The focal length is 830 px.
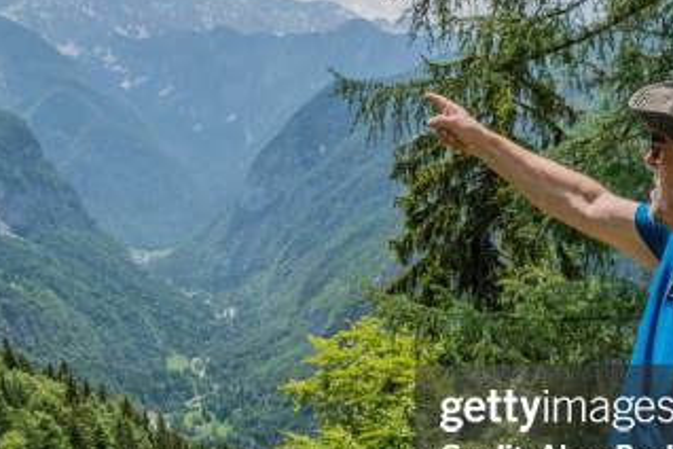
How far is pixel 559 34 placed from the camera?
28.0ft

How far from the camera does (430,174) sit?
11.5m

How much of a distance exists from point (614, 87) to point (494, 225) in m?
3.20

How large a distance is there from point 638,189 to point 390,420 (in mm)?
3577

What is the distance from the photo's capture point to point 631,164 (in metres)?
7.85

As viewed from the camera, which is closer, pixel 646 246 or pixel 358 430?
pixel 646 246

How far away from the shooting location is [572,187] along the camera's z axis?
3.46m

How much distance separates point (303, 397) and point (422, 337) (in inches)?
146

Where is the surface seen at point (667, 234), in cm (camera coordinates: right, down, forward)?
(119, 4, 306)

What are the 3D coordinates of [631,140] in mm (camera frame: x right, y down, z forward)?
(2696, -751, 7829)

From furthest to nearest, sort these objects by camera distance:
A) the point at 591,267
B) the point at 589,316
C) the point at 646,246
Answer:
1. the point at 591,267
2. the point at 589,316
3. the point at 646,246

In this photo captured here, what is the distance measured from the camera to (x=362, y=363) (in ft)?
34.5

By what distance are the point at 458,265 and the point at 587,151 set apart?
454 centimetres

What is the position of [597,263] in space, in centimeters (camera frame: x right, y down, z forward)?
(270, 42, 874)

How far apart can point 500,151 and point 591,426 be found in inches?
92.1

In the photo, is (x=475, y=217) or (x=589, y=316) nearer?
(x=589, y=316)

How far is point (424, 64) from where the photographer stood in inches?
424

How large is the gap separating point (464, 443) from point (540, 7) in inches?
209

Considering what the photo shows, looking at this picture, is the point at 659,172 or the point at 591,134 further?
the point at 591,134

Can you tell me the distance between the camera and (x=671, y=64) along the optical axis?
8.35m

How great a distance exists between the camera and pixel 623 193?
314 inches

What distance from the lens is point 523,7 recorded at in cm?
877

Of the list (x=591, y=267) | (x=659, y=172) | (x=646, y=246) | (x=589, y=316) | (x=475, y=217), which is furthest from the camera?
(x=475, y=217)
